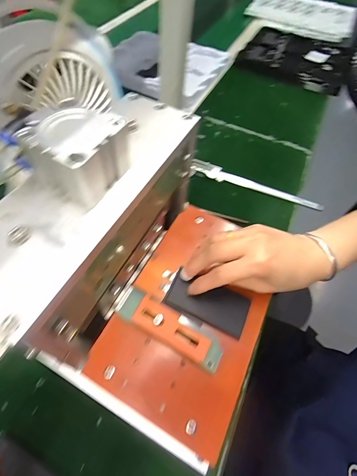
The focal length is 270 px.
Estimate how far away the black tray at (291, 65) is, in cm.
87.4
